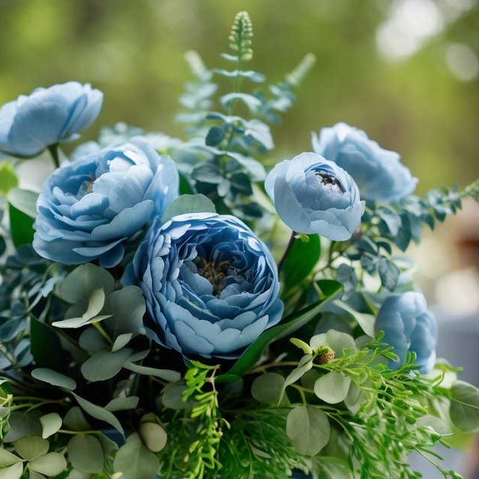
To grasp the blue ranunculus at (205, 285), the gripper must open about 87 mm.
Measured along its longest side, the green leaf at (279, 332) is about 96 mm.
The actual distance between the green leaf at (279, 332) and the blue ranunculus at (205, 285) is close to 67 mm.
